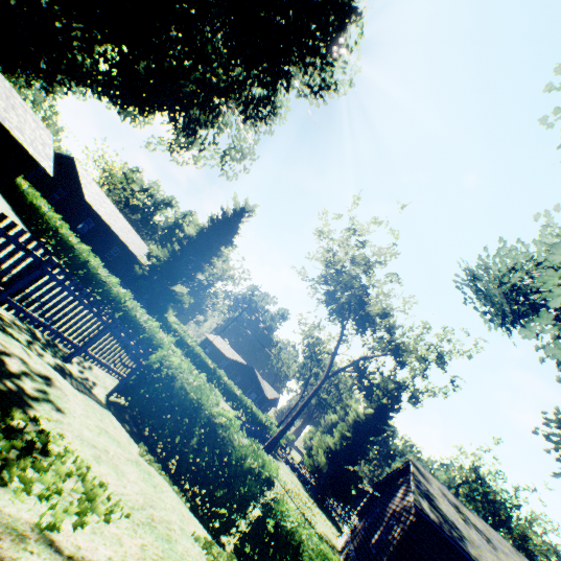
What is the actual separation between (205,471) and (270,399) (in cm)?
6686

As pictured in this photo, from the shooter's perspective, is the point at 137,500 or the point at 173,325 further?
the point at 173,325

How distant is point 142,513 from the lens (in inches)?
142

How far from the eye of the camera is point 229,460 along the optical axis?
26.9ft

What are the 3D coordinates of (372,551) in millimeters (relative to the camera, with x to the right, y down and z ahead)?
(4081, 12157, 14842)

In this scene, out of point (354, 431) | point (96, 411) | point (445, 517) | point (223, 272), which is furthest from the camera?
point (223, 272)

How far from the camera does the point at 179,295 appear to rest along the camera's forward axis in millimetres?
40933

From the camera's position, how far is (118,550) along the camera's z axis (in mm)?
2611

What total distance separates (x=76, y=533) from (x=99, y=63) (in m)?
20.7

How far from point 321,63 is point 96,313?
1437cm

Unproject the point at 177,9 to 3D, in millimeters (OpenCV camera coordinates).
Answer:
(-4849, -12524, 15678)

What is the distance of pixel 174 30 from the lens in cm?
1918

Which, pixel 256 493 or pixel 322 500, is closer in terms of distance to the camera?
pixel 256 493

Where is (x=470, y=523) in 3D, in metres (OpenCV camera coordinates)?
(8.42, 10.87, 14.97)

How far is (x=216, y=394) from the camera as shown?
16279 mm

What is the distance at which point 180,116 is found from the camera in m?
20.8

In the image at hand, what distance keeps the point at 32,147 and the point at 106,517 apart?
25.0m

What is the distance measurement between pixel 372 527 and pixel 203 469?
14760 mm

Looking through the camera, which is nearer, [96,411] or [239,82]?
[96,411]

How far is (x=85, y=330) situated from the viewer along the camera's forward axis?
296 inches

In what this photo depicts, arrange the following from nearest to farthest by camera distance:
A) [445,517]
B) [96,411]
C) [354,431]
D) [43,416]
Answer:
1. [43,416]
2. [96,411]
3. [445,517]
4. [354,431]

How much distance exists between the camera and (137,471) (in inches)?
193

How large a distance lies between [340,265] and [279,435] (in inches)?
661
